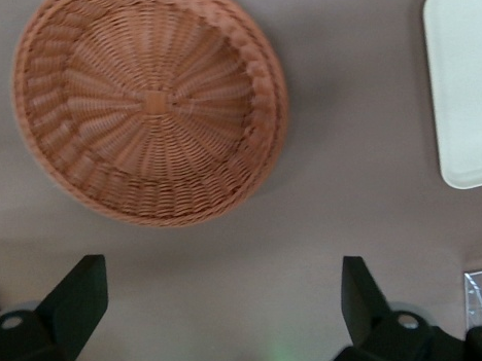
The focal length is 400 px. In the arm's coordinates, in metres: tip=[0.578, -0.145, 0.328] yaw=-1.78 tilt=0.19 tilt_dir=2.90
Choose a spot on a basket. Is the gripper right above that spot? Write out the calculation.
Basket: pixel (149, 92)
Spot straight below the gripper: (246, 83)
Error right in the picture ≈ -0.111 m
Error up in the picture ≈ -0.008 m
Picture right, in the arm's axes = (cos(yaw), sin(yaw)) = (cos(-1.78), sin(-1.78)) = (-0.208, -0.978)
Picture up, in the arm's axes = (-sin(yaw), cos(yaw)) = (0.978, -0.208)
Move = error right · picture right + error up · picture up = -0.111 · (-0.208, -0.978) + (-0.008) · (0.978, -0.208) = (0.015, 0.110) m
New position = tip + move = (0.578, -0.145) + (0.015, 0.110) = (0.593, -0.035) m
Distance to move = √(0.015² + 0.110²) = 0.111 m
Lined up (within 0.02 m)? 0.111 ≥ 0.02, so no
